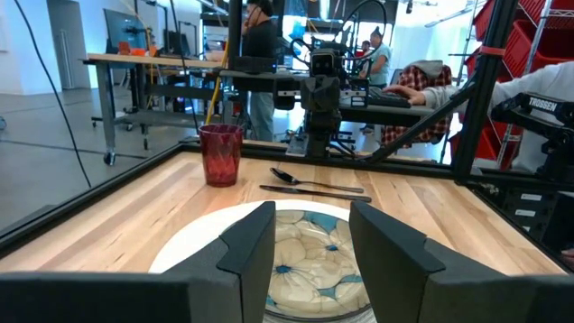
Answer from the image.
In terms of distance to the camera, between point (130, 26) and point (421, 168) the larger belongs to point (130, 26).
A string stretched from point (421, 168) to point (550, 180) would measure 27.2 cm.
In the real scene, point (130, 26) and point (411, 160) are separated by 422.6 cm, point to point.
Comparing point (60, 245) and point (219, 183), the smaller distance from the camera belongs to point (60, 245).
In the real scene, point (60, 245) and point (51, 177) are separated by 271.3 cm, point to point.
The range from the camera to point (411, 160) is 82.1 cm.
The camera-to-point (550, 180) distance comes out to 65.6 cm.
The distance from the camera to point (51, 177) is 249.3 cm.
